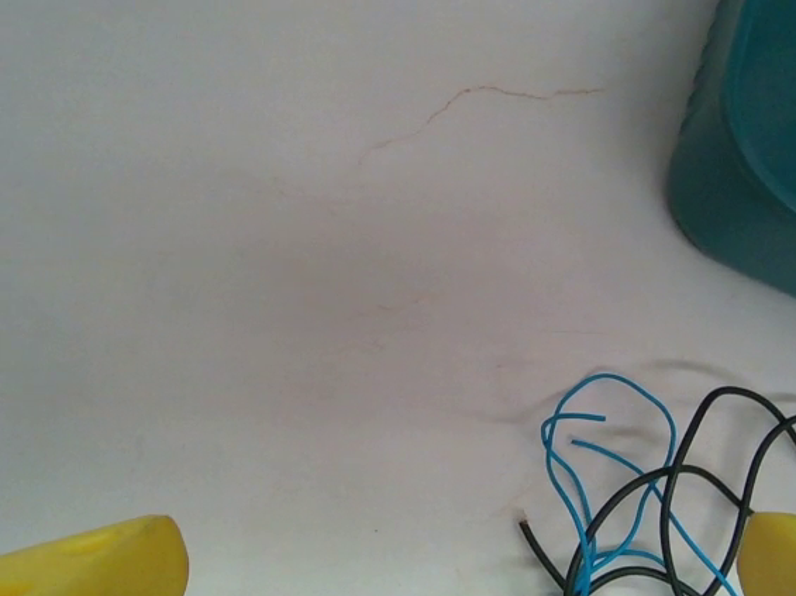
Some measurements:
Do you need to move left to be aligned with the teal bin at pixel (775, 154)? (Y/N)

N

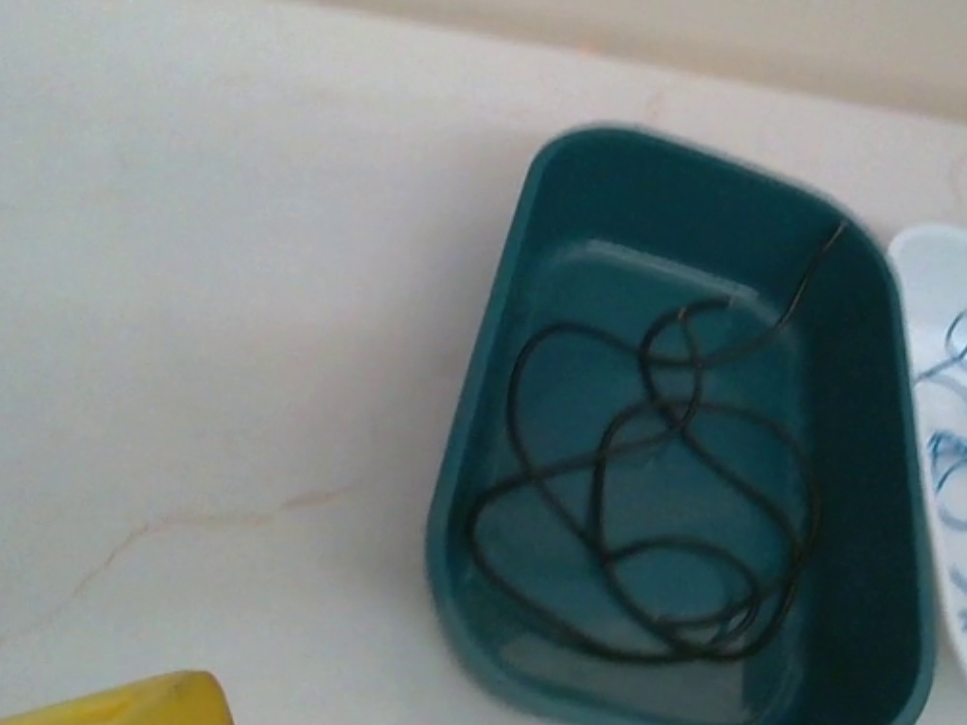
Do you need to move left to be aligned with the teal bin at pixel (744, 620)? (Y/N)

N

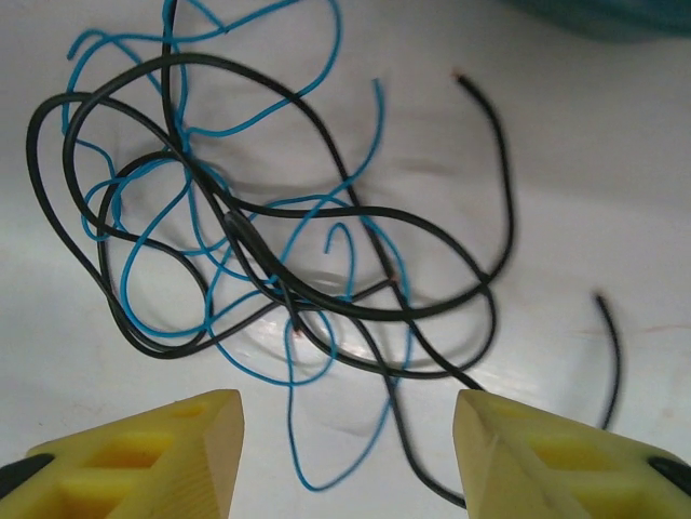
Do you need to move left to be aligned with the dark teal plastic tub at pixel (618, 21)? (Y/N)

N

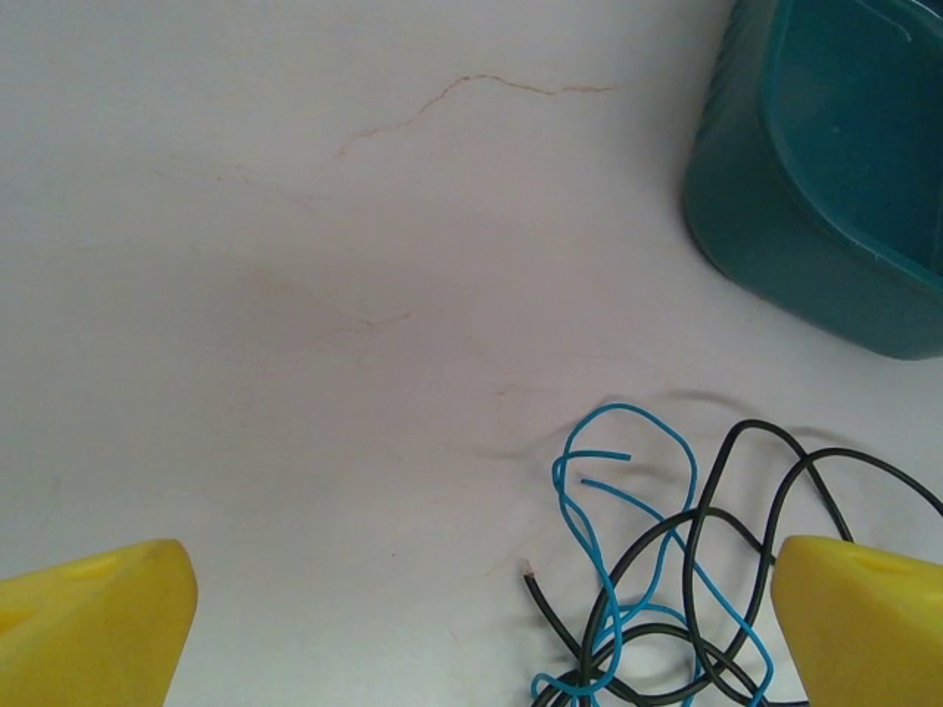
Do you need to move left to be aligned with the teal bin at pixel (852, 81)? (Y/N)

N

